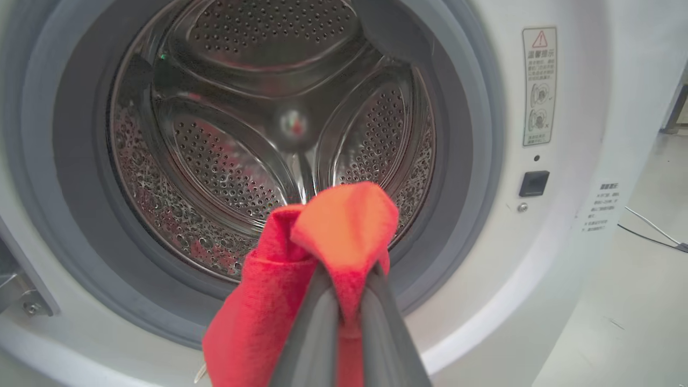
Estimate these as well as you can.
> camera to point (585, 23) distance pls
14 cm
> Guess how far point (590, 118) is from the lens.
17 cm
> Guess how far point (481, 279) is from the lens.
22 cm
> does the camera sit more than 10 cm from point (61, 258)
Yes
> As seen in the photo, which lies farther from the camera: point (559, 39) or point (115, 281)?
Point (115, 281)
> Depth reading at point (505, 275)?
22 cm
